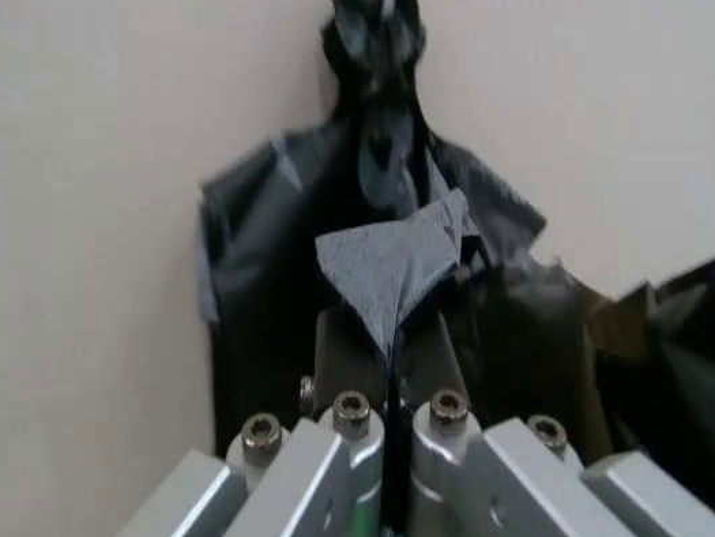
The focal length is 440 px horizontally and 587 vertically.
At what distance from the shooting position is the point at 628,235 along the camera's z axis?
21.38 inches

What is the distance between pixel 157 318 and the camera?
13.49 inches

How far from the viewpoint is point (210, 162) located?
0.332m

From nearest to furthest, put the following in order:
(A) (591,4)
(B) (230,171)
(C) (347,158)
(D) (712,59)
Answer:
(B) (230,171), (C) (347,158), (A) (591,4), (D) (712,59)

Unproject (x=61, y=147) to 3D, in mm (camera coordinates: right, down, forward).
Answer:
(-200, -61, 290)

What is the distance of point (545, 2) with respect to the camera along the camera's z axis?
0.417 metres

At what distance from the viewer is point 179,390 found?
1.196 feet

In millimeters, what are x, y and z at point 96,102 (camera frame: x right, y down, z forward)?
(-177, -84, 292)

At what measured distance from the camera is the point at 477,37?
15.65 inches

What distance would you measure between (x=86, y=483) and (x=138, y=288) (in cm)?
13.6

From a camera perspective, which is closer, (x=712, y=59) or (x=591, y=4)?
(x=591, y=4)

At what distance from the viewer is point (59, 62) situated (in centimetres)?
27.9

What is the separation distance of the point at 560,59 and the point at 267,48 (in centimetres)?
28.4

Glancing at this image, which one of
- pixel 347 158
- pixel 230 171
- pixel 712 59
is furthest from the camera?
pixel 712 59

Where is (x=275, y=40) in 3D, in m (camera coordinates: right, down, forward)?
(-0.061, -0.127, 0.331)

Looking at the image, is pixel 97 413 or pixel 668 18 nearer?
pixel 97 413

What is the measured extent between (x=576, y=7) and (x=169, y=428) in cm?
47.0

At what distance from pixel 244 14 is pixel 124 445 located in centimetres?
27.5

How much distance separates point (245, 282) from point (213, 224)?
3.5 centimetres

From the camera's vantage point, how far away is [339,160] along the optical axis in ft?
1.063

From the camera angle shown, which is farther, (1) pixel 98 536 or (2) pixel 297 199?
(1) pixel 98 536

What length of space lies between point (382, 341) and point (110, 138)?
10.84 inches

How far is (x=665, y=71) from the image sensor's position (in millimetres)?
500
